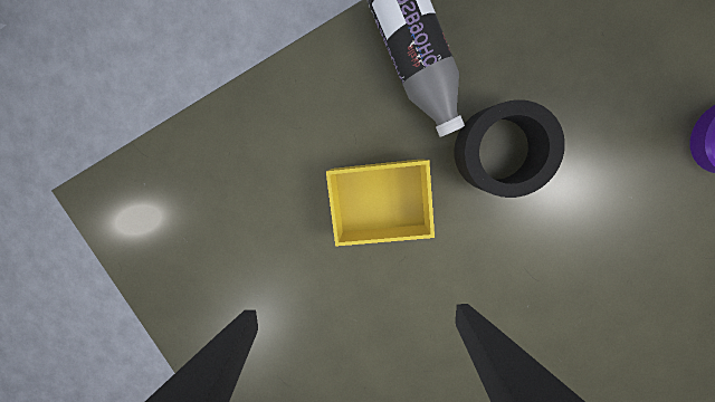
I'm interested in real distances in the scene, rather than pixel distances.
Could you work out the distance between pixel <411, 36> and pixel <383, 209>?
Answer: around 20.5 cm
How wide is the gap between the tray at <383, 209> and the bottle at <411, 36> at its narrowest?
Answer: around 3.0 cm
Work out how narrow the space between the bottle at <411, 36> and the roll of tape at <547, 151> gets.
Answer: around 0.5 cm
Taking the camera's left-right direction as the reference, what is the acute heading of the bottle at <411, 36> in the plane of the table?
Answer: around 65°
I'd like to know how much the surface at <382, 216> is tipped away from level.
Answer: around 0°
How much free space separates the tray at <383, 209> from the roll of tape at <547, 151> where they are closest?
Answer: around 4.0 cm
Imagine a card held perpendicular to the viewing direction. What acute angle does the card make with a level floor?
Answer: around 11°
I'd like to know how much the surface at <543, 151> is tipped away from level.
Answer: around 89°
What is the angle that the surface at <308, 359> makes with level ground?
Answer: around 0°
